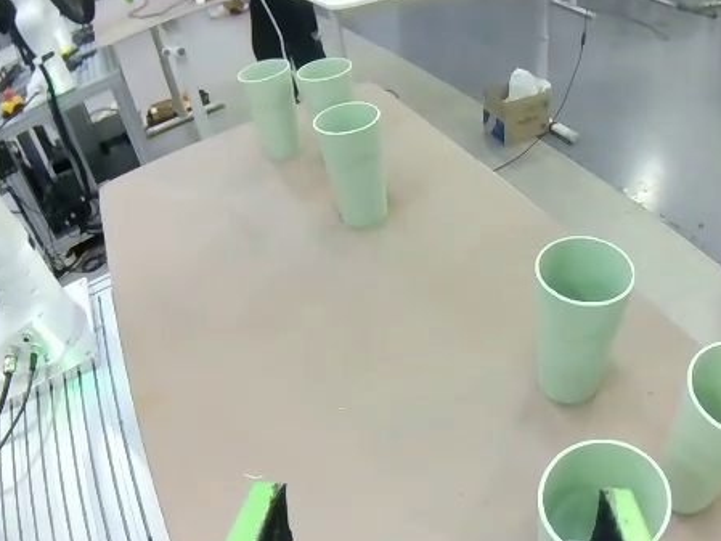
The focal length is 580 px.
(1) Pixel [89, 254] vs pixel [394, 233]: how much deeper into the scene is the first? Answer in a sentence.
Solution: Depth difference is 1694 mm.
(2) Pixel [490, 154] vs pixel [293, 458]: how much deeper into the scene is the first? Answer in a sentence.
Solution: Depth difference is 1956 mm.
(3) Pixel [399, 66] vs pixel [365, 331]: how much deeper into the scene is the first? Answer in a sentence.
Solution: Depth difference is 2724 mm.
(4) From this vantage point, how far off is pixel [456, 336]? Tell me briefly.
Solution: About 647 mm from the camera.
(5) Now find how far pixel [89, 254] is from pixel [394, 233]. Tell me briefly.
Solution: Straight line: 2148 mm.
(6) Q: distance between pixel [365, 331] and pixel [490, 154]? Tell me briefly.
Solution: Estimated: 2025 mm.
